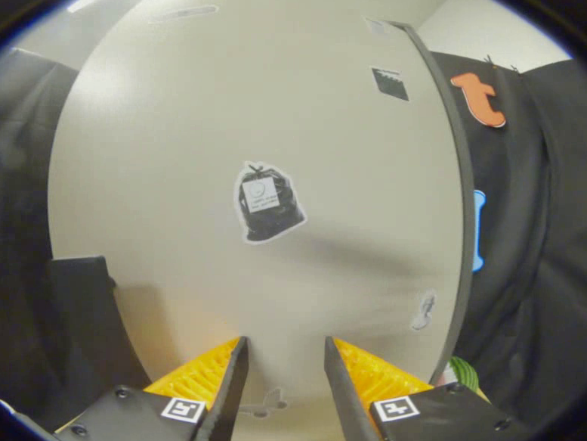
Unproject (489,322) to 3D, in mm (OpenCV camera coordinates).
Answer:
(666, 370, 565)

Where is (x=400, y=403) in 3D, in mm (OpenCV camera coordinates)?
(37, 69, 55)

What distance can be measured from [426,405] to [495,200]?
0.86 meters

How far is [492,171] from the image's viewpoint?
0.62 meters

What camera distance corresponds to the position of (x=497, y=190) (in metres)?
0.62

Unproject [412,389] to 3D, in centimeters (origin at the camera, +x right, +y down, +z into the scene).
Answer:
(5.0, 7.8, 7.0)

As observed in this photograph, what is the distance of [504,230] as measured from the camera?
61.5 centimetres

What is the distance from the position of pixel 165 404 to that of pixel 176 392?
18 mm

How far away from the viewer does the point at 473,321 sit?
586 mm

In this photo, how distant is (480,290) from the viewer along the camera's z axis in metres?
0.63

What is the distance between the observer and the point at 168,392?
6.6 cm

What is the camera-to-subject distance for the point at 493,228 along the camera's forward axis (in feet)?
2.06

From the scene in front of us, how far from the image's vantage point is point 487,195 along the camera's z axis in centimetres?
62.8

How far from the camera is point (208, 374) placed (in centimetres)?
8.9
